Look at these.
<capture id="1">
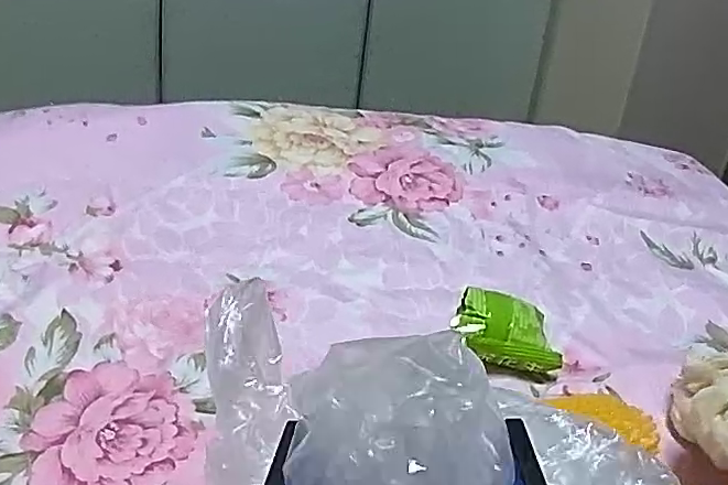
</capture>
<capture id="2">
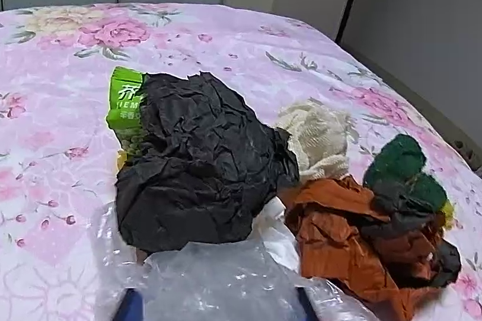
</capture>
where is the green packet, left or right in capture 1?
Right

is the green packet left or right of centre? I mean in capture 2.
Left

